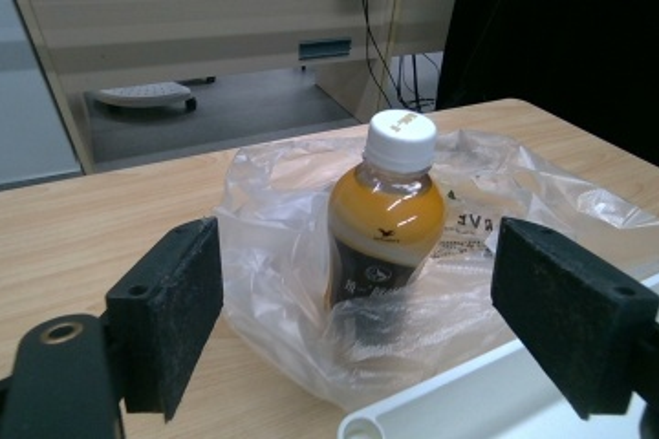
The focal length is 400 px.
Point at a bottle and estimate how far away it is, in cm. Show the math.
Location: (387, 202)
Opposite edges: (385, 292), (389, 110)
Apparent span = sqrt((389 - 385)^2 + (292 - 110)^2) = 182 px
Actual span ≈ 9.0 cm
Distance from the camera = focal length * actual span / apparent span = 400 * 9.0 / 182 = 19.8 cm
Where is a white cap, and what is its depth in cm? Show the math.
Location: (401, 132)
Opposite edges: (368, 134), (434, 147)
Apparent span = sqrt((434 - 368)^2 + (147 - 134)^2) = 67 px
Actual span ≈ 2.9 cm
Distance from the camera = focal length * actual span / apparent span = 400 * 2.9 / 67 = 17.3 cm
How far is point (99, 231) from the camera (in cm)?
35.1
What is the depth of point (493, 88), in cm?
147.9
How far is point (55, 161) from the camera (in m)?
1.295
